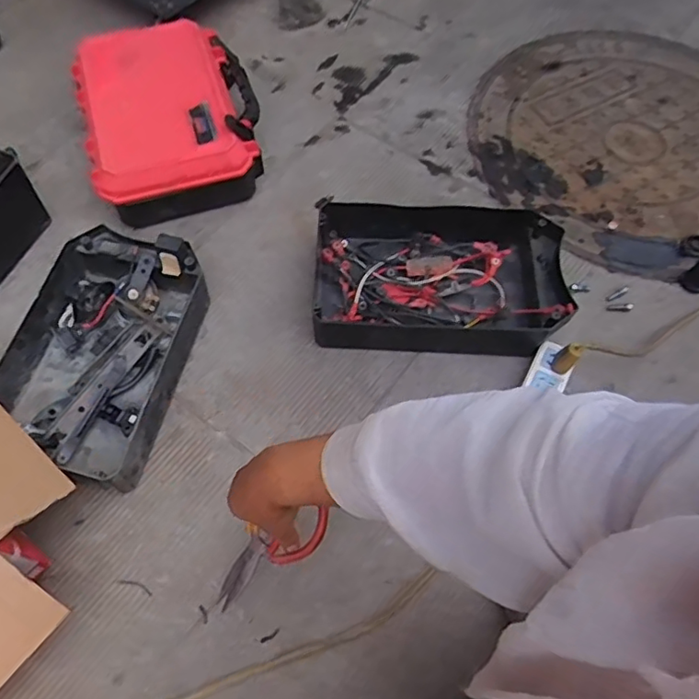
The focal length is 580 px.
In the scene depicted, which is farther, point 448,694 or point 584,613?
point 448,694

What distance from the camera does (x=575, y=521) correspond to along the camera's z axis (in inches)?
11.77

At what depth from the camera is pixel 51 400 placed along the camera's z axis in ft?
2.654

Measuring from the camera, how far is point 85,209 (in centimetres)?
98.4

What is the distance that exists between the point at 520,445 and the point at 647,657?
123 mm

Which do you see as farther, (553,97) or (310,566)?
(553,97)

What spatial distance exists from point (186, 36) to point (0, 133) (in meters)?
0.381

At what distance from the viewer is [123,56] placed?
100.7cm

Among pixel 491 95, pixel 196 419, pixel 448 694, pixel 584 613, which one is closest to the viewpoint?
pixel 584 613

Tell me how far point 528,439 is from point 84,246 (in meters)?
0.760

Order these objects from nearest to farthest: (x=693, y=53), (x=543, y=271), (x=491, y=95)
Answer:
(x=543, y=271)
(x=491, y=95)
(x=693, y=53)

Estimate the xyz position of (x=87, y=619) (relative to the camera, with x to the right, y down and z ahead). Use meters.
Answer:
(-0.315, 0.325, 0.670)

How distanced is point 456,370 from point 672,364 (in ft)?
1.069

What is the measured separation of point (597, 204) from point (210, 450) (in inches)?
31.12

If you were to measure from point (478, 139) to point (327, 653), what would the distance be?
899 millimetres

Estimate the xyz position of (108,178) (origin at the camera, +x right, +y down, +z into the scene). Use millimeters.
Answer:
(-367, -258, 880)

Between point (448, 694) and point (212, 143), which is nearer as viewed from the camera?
point (448, 694)

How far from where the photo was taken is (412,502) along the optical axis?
0.399m

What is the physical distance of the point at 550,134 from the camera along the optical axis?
1131 millimetres

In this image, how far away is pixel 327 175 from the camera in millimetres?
1034

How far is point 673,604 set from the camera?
0.229 meters

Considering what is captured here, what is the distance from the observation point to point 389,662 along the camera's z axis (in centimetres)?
66.3

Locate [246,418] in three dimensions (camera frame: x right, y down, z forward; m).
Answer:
(-0.144, 0.098, 0.803)
